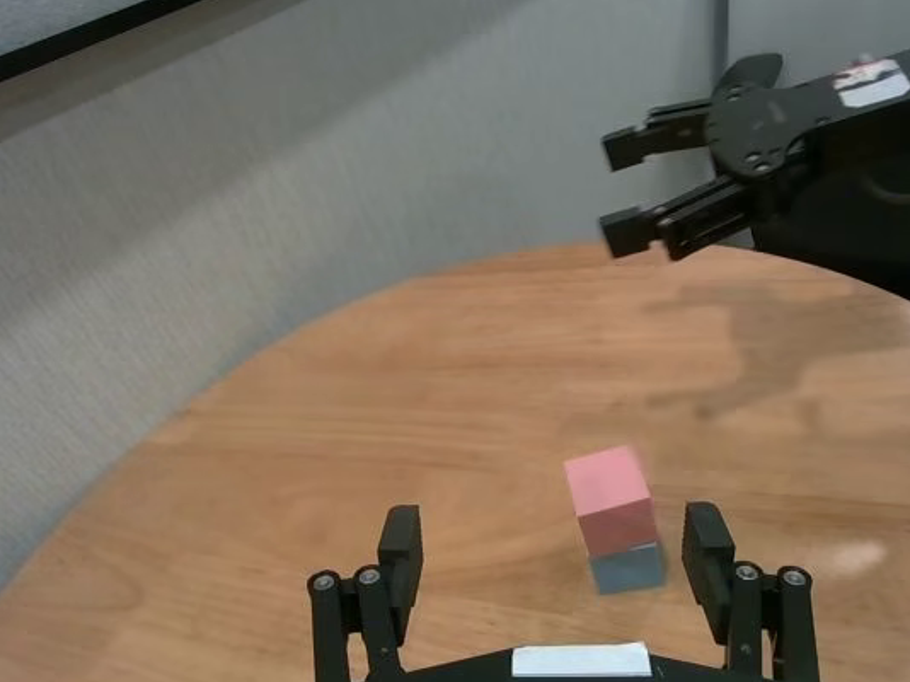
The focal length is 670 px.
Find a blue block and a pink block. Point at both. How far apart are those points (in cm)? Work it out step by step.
Blue block: at (638, 568), depth ≈ 28.7 cm
Pink block: at (610, 495), depth ≈ 26.6 cm
Offset across the image ≈ 3.9 cm
Depth offset = 28.7 - 26.6 = 2.1 cm
Straight-line distance = √(offset across the image² + depth offset²) = √(3.9² + 2.1²) = 4.4 cm
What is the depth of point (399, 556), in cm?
15.5
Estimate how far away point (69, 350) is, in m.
0.434
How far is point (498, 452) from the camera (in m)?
0.384
